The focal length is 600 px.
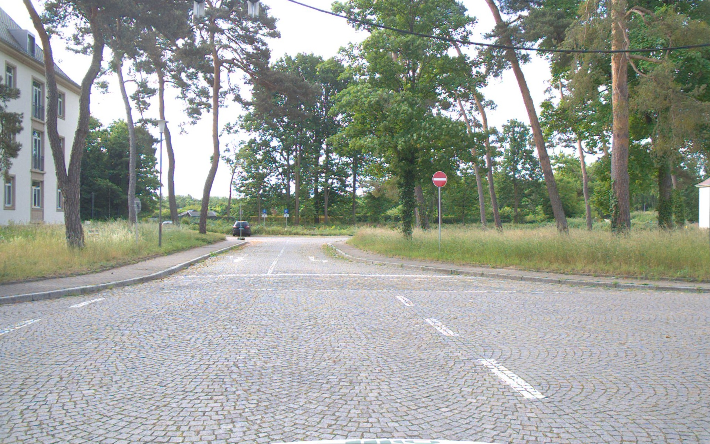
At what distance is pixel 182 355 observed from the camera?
22.1 ft

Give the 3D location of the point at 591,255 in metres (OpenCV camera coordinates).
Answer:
(7.16, 1.11, 18.51)

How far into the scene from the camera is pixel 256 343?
24.2 ft

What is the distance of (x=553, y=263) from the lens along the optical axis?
62.0 feet

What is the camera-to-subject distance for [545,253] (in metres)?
19.4

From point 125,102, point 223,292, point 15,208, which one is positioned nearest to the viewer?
point 223,292

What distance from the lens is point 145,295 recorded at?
12.5 meters

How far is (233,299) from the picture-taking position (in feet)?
37.2

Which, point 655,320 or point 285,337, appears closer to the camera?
point 285,337

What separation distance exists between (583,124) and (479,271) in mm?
15664

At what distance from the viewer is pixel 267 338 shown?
7671 millimetres

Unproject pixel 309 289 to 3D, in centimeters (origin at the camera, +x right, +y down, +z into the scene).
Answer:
(-116, 152, 1347)

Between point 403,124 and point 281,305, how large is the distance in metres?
16.8

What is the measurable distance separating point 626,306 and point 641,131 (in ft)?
70.0

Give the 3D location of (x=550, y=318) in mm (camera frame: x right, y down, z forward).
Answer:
(3087, 1541, 9713)

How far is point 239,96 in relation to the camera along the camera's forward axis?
143 feet

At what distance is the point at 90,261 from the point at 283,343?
12759 millimetres

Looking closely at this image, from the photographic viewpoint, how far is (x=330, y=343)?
7531 millimetres

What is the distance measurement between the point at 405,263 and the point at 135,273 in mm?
9409

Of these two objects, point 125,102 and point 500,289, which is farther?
point 125,102

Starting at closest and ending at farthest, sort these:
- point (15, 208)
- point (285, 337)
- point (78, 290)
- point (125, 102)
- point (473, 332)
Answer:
point (285, 337), point (473, 332), point (78, 290), point (125, 102), point (15, 208)

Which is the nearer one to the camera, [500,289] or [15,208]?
[500,289]

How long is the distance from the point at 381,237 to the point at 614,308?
19.8m
